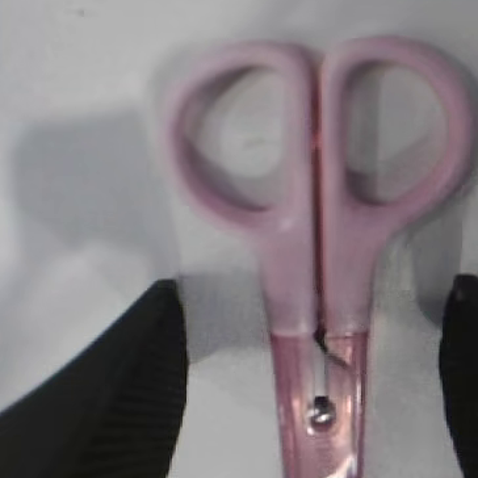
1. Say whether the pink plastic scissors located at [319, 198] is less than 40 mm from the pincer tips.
yes
